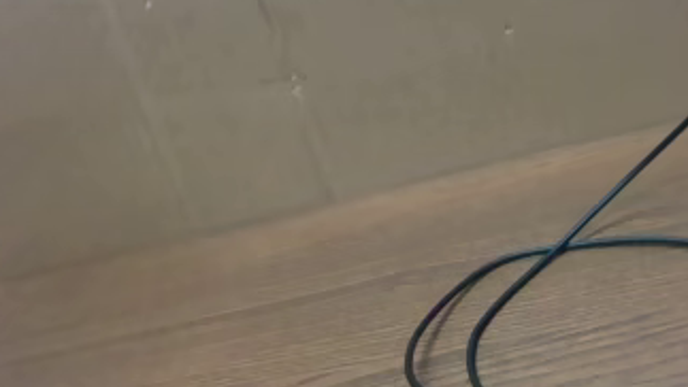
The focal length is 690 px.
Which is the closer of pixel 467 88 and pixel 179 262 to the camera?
pixel 467 88

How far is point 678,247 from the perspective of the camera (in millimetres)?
417

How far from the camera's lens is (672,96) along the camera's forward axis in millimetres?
573

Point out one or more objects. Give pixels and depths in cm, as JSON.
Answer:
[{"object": "table", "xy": [139, 360], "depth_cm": 51.8}]

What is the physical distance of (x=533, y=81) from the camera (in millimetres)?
588

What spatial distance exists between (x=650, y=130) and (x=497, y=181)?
137mm

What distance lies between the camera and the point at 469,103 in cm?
60.4

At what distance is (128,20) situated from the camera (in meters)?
0.627

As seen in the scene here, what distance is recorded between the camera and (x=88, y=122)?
0.675 m

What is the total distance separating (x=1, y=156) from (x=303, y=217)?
0.312 m

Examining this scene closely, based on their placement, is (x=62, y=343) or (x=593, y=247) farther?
(x=62, y=343)

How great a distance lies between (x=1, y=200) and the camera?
728 mm

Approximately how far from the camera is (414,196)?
0.617 m

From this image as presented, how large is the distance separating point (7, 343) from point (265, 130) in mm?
295

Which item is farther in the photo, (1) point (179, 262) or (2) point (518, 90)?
(1) point (179, 262)

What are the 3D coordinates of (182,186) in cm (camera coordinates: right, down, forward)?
(-15.6, -0.7, 68.6)

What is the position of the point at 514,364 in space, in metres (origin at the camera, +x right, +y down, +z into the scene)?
(0.095, 0.095, 0.375)

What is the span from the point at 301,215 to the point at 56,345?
0.778ft
